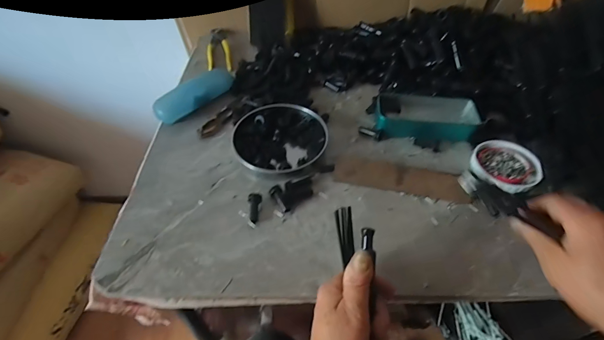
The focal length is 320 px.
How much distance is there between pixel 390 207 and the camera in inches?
16.84

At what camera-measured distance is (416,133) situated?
506mm

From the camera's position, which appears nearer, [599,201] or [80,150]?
[599,201]

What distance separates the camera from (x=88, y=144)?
130.9cm

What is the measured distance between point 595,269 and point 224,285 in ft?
1.11

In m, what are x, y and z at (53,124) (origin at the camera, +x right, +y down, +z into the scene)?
(-0.906, -0.166, 1.184)

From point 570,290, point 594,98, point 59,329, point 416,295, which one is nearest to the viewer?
point 570,290

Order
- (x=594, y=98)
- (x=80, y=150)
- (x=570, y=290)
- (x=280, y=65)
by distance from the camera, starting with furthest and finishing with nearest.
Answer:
(x=80, y=150), (x=280, y=65), (x=594, y=98), (x=570, y=290)

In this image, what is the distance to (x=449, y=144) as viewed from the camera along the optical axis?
0.52 metres

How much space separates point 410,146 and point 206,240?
1.082 ft

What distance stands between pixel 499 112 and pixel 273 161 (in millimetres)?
386

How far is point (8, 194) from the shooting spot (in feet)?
2.94

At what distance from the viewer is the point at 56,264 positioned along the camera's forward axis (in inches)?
39.63

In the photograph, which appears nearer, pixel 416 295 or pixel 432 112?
pixel 416 295

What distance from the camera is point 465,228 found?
40.8 cm

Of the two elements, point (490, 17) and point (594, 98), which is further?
point (490, 17)

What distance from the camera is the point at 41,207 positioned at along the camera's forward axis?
96.7cm

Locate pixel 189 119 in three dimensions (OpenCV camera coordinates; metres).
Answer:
(-0.197, -0.089, 0.566)

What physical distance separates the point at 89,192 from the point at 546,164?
1.46 m

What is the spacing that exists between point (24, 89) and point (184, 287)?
3.893 ft

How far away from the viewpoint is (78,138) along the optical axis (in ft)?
4.17

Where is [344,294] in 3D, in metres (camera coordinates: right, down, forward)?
(0.039, 0.115, 0.301)

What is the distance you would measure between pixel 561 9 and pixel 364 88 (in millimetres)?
427
